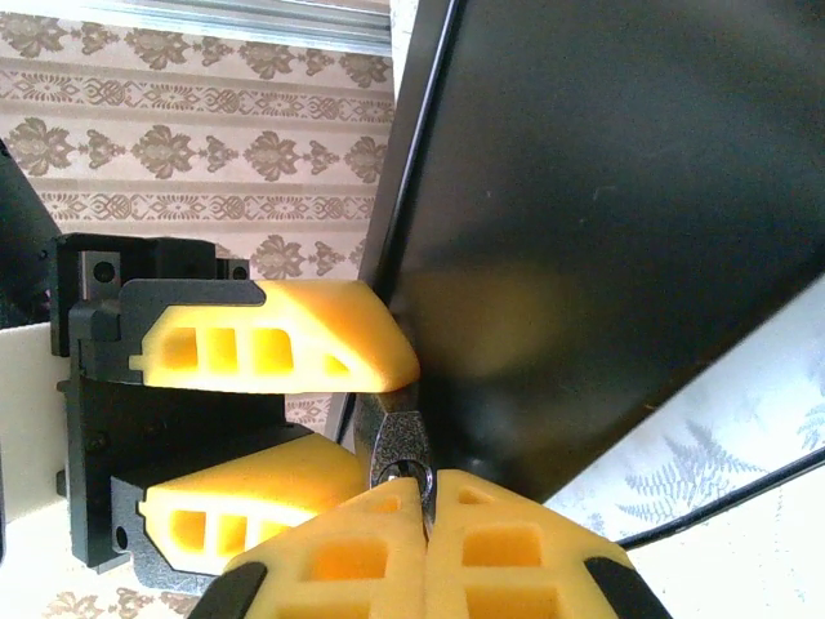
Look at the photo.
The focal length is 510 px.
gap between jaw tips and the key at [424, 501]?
Roughly 13 millimetres.
